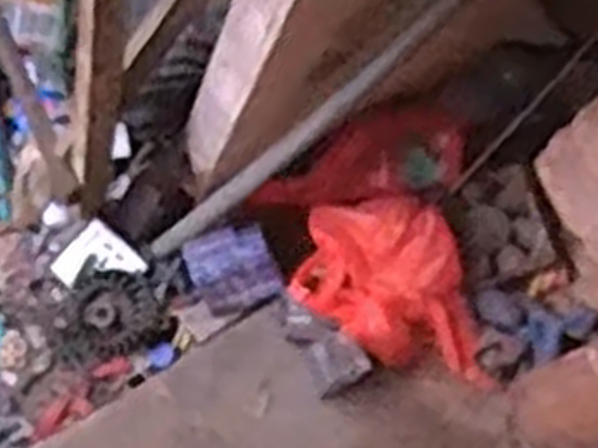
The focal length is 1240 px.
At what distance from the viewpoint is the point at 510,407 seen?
143.2 centimetres

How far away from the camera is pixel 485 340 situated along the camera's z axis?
144.9 cm

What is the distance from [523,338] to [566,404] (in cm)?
10.2

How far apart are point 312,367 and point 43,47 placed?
0.500 m

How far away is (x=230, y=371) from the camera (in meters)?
1.425

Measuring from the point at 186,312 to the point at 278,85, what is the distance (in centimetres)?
42.0

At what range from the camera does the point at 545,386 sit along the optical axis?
140.1 centimetres

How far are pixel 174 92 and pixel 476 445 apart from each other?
0.516m

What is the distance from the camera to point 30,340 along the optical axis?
56.91 inches

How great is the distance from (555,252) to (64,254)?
564mm

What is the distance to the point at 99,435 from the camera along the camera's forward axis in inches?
55.39

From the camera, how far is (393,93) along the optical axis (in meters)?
1.382

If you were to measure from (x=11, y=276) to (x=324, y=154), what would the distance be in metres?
0.400

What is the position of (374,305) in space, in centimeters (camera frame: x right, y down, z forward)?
(8.1, 9.0, 140.2)

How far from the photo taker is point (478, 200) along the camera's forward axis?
1.466 meters

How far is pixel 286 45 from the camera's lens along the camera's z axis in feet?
3.327

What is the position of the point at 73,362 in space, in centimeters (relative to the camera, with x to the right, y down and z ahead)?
(-26.2, 16.3, 143.4)

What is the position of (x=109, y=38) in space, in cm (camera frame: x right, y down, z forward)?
(-16.6, -16.3, 108.5)
